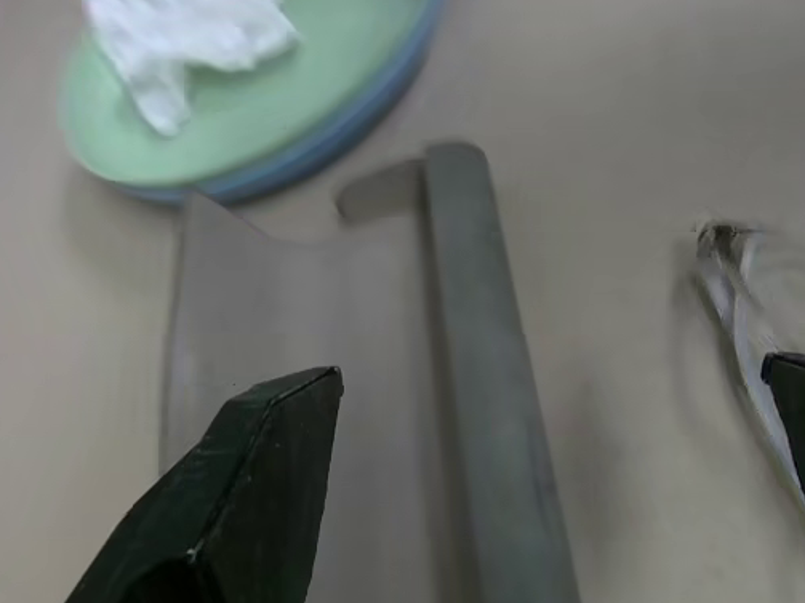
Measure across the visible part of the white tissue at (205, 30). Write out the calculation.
True span ≈ 8.9 cm
Endpoints: (105, 51), (282, 14)
Span in pixels = sqrt((282 - 105)^2 + (51 - 14)^2) = 181 px
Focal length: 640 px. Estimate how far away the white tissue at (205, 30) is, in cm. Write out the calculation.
Distance from the camera = focal length * true span / span in pixels = 640 * 8.9 / 181 = 31.5 cm
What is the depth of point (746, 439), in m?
0.165
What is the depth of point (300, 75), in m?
0.289
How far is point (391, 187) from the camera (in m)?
0.241
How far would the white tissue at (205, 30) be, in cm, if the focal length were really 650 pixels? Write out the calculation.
Distance from the camera = focal length * true span / span in pixels = 650 * 8.9 / 181 = 32.0 cm
